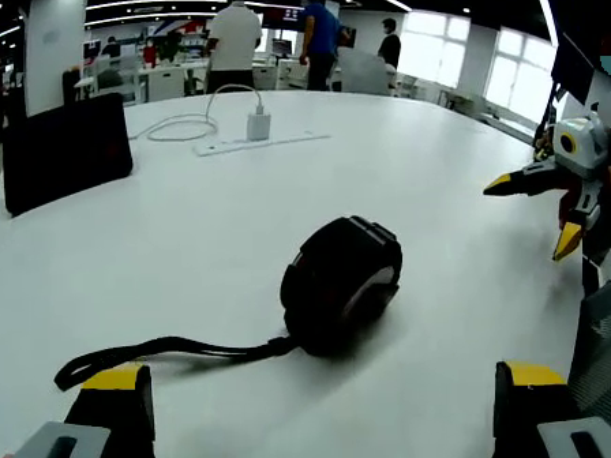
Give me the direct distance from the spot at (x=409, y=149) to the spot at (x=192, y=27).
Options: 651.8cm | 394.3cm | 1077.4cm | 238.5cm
651.8cm
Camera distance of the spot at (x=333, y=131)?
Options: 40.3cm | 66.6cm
66.6cm
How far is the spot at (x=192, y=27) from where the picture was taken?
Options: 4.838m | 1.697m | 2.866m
4.838m
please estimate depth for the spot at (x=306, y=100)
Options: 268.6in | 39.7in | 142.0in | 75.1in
39.7in
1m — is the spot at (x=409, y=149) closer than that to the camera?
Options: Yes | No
Yes
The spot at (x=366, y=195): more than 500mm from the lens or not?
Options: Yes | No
No
